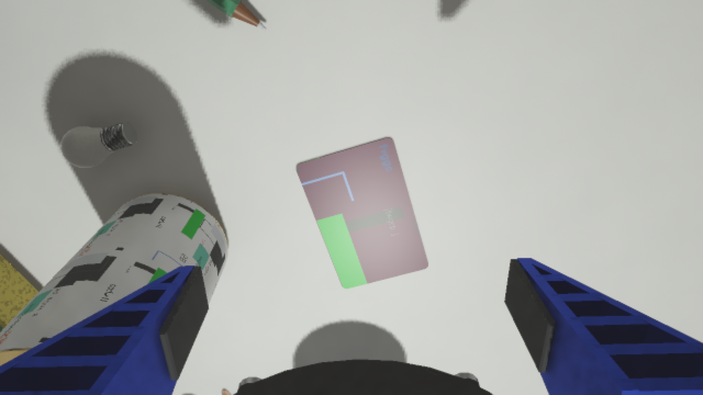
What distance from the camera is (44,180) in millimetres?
246

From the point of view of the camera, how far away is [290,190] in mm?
250

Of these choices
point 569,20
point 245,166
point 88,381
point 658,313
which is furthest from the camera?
point 658,313

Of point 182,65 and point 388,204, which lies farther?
point 388,204

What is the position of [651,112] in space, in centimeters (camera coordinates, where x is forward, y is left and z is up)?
(23.2, -15.2, 4.3)

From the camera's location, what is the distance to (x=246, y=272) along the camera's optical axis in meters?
0.274

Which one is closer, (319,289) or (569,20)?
(569,20)

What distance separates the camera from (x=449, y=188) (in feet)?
0.821

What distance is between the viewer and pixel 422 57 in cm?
22.0

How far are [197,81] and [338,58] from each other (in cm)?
7.0

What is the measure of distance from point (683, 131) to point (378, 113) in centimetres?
15.9

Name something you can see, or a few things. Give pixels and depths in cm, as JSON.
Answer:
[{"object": "card", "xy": [364, 213], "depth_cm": 25.6}, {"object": "bulb", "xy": [96, 143], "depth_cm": 22.0}, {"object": "can", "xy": [121, 266], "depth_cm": 18.7}]

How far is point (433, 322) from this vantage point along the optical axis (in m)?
0.292

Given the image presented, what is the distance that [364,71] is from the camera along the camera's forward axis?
0.222 metres

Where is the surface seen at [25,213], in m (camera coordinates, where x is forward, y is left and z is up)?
(0.255, 0.182, -0.009)

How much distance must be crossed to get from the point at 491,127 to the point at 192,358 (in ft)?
0.781

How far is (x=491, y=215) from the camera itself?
258 mm

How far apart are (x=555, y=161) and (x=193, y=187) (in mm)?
195
